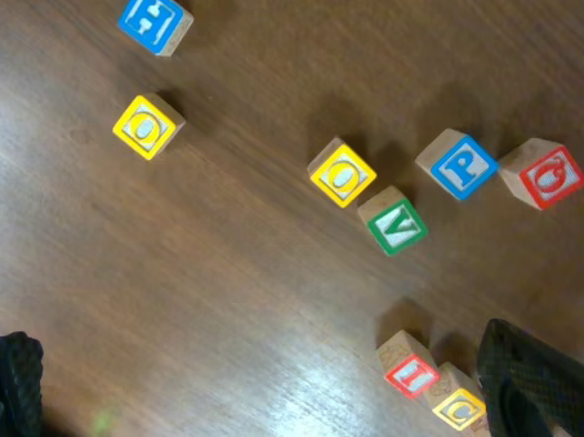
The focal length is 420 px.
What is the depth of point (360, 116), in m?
0.279
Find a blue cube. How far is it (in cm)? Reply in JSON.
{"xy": [156, 19], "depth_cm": 24.2}
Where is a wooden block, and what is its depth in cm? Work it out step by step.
Location: (342, 174)
Opposite edges: (322, 190), (356, 156)
Span in pixels = √((356 − 322)² + (190 − 156)²) = 48 px
Physical span ≈ 3.0 cm
Distance = focal length × physical span / span in pixels = 420 × 3.0 / 48 = 26.2 cm
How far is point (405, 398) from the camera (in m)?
0.346
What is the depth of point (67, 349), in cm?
36.1
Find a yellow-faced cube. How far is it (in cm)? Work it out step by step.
Location: (150, 123)
Opposite edges: (131, 146), (166, 103)
Span in pixels = √((166 − 131)² + (146 − 103)²) = 55 px
Physical span ≈ 3.5 cm
Distance = focal length × physical span / span in pixels = 420 × 3.5 / 55 = 26.7 cm
